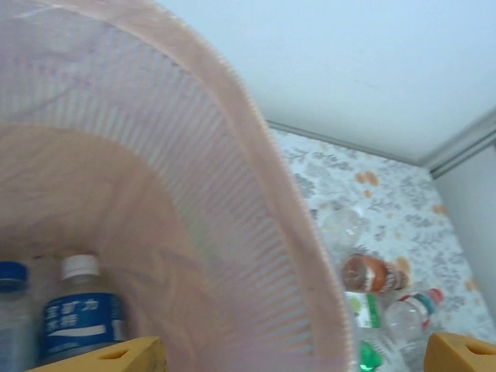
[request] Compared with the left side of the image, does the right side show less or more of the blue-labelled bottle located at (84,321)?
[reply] Less.
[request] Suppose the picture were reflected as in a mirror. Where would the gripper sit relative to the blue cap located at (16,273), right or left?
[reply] Left.
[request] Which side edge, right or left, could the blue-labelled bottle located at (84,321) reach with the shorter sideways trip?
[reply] Left.
